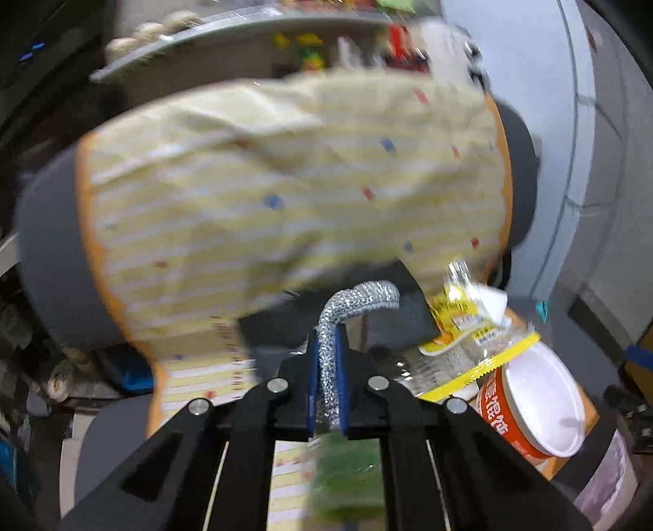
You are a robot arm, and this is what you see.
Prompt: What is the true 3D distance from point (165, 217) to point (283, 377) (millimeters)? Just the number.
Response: 233

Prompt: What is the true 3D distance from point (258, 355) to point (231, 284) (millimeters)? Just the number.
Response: 104

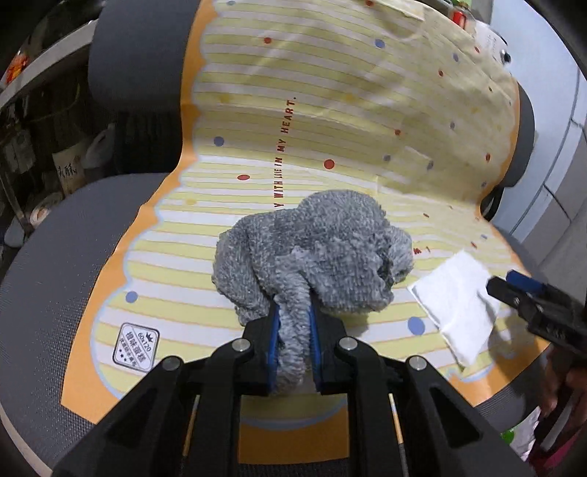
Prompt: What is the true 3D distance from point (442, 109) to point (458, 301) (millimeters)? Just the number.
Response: 267

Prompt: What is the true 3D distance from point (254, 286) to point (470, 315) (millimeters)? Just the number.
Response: 189

